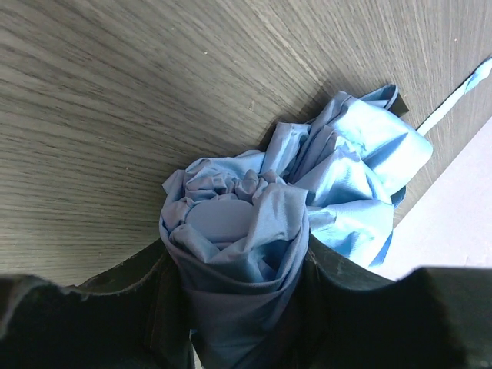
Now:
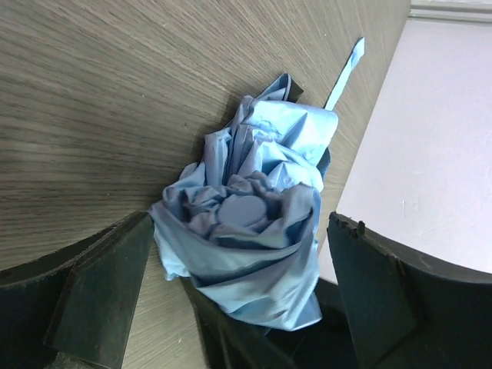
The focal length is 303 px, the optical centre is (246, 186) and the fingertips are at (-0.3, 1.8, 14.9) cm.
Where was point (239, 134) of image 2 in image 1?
[320, 136]
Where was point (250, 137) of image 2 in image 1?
[333, 144]
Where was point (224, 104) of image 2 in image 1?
[306, 94]
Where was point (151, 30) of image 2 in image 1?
out of view
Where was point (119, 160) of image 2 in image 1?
[151, 129]
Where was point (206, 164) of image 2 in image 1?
[266, 155]
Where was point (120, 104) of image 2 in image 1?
[171, 55]
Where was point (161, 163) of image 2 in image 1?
[205, 146]
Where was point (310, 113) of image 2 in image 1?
[410, 134]
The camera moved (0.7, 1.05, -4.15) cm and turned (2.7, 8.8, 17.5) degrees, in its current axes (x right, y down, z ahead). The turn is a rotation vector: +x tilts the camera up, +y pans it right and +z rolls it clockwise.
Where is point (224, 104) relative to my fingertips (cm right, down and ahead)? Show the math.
Same point in image 1: (306, 94)
Lens distortion: small
Without the rotation = (306, 94) rotated by (-2.7, -8.8, -17.5) degrees = (232, 104)
Disparity in x = 232 - 224 = 8 px, too small to triangulate
Depth ≈ 19.7 cm
Right of the camera = (x - centre x) * depth / focal length = (224 - 246) * 19.7 / 303 = -1.4 cm
Down from the camera = (y - centre y) * depth / focal length = (104 - 186) * 19.7 / 303 = -5.3 cm
Offset = (right, down, depth) - fingertips = (-1.4, -5.3, 19.7) - (-0.3, 1.8, 14.9) = (-1.1, -7.1, 4.8) cm
If I closed now, would that point be between the fingertips? no
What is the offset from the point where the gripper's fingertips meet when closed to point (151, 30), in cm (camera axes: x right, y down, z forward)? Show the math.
Same point in image 1: out of view, so can't triangulate
Depth ≈ 13.3 cm
Right of the camera = (x - centre x) * depth / focal length = (151 - 246) * 13.3 / 303 = -4.2 cm
Down from the camera = (y - centre y) * depth / focal length = (30 - 186) * 13.3 / 303 = -6.8 cm
Offset = (right, down, depth) - fingertips = (-4.2, -6.8, 13.3) - (-0.3, 1.8, 14.9) = (-3.9, -8.6, -1.6) cm
If I closed now, would that point be between the fingertips? no
